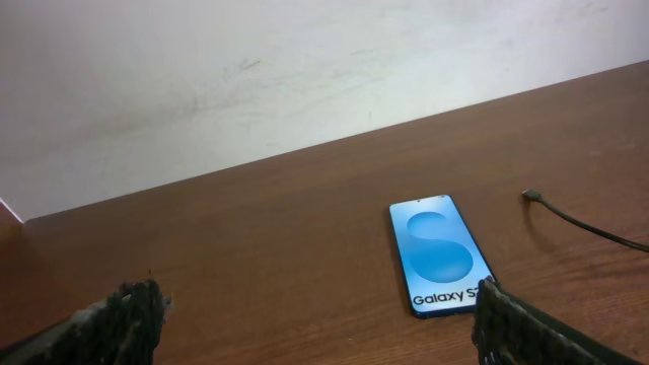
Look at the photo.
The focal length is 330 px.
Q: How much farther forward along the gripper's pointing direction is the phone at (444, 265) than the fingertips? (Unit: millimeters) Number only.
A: 171
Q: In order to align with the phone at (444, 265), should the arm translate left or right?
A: right
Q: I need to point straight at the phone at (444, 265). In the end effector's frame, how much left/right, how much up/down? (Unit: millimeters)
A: right by 112; down by 131
